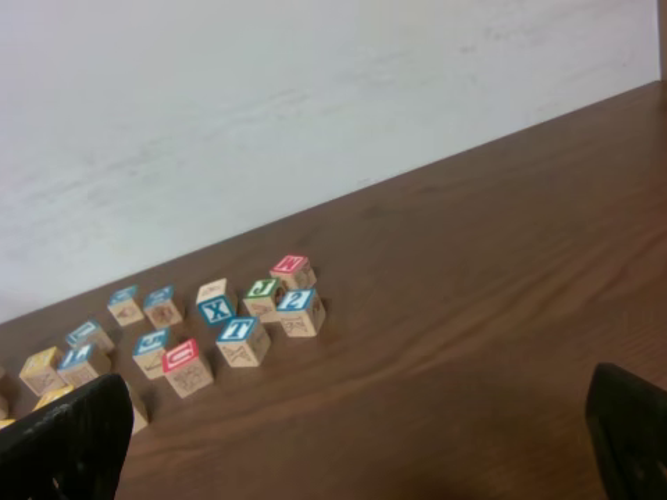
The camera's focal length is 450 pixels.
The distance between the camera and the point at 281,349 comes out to 39 cm.
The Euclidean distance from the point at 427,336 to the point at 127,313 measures 34 cm.
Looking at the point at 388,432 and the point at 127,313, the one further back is the point at 127,313.
